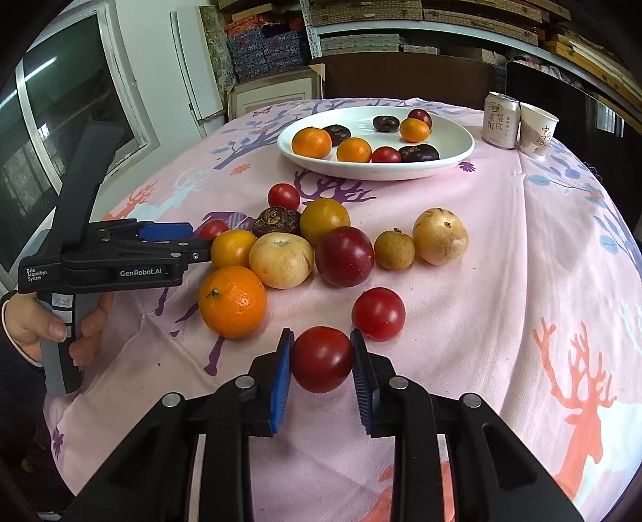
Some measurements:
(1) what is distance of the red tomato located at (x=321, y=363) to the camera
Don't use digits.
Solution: Ten centimetres
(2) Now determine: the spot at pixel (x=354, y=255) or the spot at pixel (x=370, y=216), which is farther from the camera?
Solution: The spot at pixel (x=370, y=216)
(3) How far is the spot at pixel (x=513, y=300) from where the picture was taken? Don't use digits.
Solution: Thirteen centimetres
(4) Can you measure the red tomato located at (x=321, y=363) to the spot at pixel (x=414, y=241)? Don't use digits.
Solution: Eleven centimetres
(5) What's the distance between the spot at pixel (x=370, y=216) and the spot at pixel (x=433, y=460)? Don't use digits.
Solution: Nineteen centimetres
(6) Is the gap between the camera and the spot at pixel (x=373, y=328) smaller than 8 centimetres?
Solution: No
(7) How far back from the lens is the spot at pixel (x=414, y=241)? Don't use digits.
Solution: Sixteen centimetres
